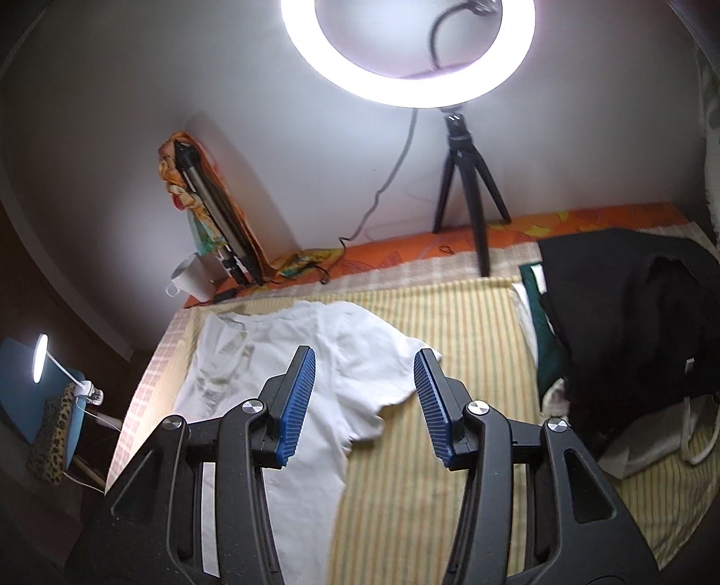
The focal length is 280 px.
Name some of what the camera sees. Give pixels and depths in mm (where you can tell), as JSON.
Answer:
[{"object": "white mug", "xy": [191, 277], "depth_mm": 542}, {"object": "yellow striped sheet", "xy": [450, 324], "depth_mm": 305}, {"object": "dark garment", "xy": [630, 297]}]

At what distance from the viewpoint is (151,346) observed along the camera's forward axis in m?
1.166

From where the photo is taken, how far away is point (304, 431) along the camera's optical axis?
264 mm

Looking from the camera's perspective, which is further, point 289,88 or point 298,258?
point 298,258

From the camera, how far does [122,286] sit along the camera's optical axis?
31.07 inches

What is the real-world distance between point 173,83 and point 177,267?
435 mm

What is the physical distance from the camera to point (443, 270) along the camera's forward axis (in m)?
0.369

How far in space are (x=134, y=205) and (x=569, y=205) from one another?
0.925m

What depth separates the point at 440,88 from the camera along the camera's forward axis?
234 millimetres

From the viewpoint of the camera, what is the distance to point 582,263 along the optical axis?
185 mm

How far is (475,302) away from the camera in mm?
311

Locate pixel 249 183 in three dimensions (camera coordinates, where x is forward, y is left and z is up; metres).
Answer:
(0.433, 0.192, 0.175)

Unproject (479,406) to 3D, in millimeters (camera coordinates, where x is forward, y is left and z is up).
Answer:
(76, -38, -39)

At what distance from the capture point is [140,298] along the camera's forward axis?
0.814 m

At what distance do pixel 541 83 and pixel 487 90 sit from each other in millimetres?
130

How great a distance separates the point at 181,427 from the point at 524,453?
10.4cm

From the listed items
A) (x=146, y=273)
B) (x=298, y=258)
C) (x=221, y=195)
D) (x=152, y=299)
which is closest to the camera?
(x=221, y=195)

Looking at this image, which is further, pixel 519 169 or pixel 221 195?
pixel 221 195
